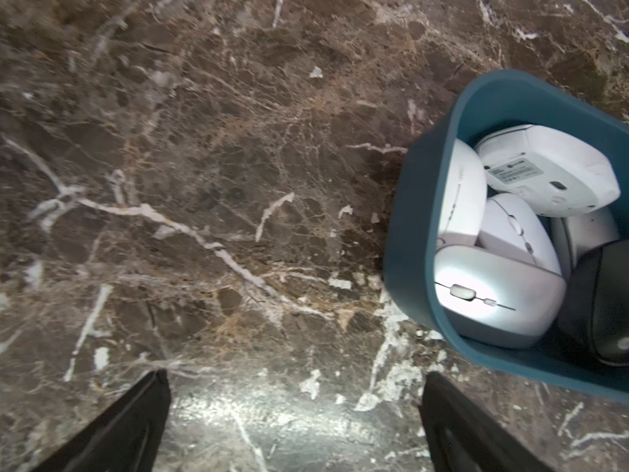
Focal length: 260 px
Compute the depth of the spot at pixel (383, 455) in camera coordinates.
about 196 millimetres
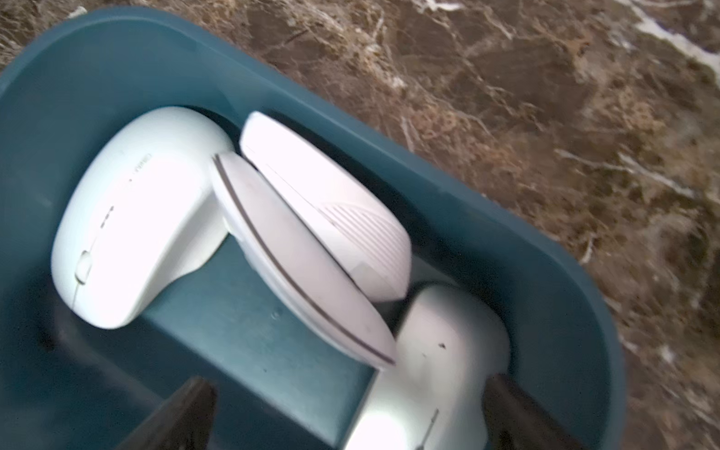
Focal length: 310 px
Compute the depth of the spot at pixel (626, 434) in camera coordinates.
about 172 millimetres
